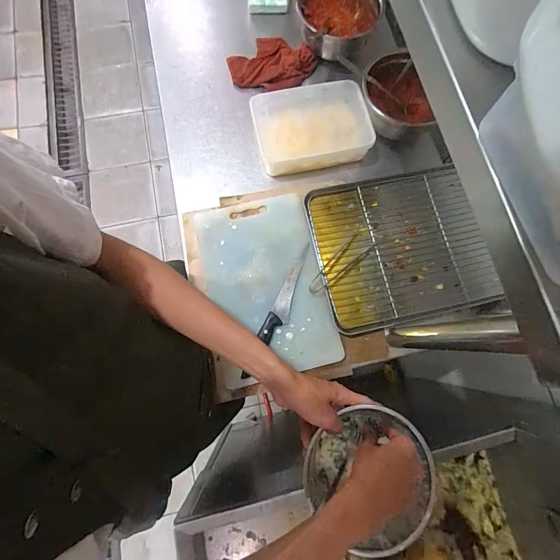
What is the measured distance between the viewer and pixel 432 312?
65.4 centimetres

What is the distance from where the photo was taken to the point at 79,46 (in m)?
1.923

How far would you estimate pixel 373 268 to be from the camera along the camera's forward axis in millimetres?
680

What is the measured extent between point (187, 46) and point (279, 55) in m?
0.243

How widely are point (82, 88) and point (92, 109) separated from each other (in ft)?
0.615

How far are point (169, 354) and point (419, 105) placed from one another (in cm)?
69.0

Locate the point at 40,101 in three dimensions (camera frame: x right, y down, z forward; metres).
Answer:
(-1.308, -0.986, 1.787)

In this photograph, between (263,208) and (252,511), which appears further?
(263,208)

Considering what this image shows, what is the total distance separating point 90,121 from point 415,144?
173.9 cm

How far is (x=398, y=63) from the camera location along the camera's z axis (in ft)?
2.219

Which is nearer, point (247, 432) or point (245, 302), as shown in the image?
point (245, 302)

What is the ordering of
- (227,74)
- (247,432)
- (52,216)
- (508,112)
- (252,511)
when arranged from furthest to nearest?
1. (247,432)
2. (227,74)
3. (252,511)
4. (52,216)
5. (508,112)

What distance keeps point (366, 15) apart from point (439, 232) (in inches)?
20.27

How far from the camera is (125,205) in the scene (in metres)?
1.667

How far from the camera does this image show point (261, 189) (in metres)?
0.712

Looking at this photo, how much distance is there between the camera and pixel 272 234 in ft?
2.243

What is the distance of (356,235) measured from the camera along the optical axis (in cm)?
69.1

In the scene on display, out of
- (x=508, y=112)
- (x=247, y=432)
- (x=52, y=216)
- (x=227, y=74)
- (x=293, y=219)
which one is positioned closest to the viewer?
(x=508, y=112)

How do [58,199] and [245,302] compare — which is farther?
[245,302]

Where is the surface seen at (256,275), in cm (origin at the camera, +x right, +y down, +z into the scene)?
(-4.6, -1.1, 67.4)

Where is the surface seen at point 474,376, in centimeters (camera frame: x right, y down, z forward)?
(55.9, 27.2, 97.6)

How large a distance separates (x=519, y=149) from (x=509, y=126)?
0.063ft

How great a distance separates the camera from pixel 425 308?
65.8cm
